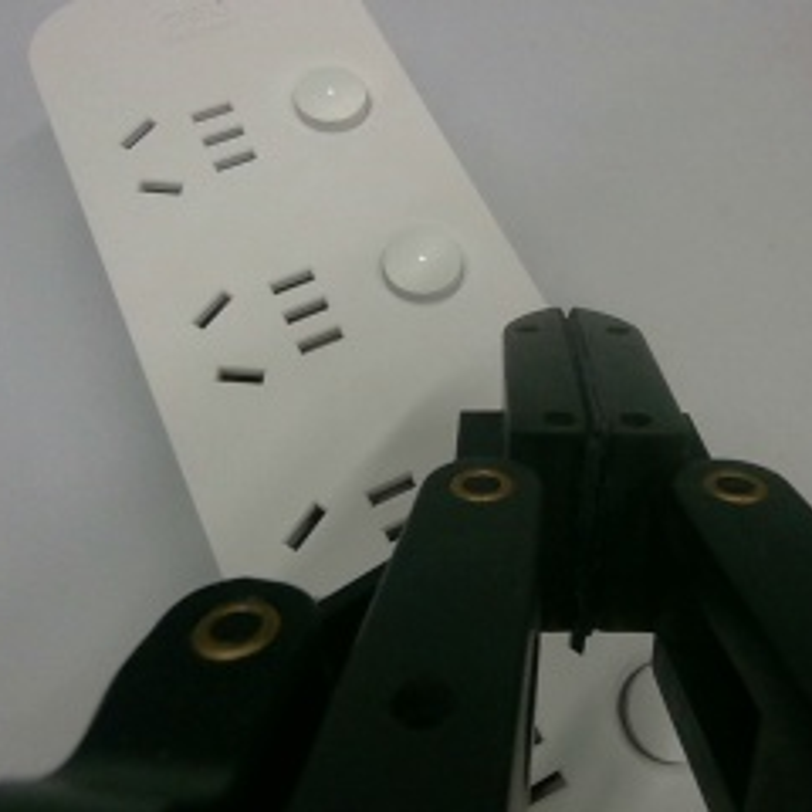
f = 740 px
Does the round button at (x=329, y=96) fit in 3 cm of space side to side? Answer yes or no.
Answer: yes
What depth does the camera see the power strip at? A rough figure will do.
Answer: approximately 13 cm
